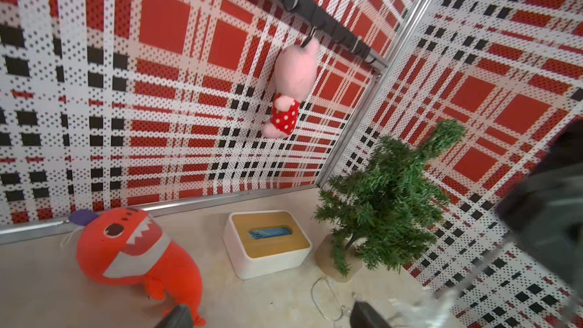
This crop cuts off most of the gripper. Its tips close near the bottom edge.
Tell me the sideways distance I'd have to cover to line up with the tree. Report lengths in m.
right by 0.23
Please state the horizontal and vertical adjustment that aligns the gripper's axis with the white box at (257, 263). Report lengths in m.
left by 0.03 / down by 0.23
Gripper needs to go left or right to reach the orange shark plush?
left
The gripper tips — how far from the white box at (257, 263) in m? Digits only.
0.35
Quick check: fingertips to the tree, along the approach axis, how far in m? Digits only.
0.34
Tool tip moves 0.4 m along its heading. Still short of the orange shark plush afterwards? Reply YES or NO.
NO
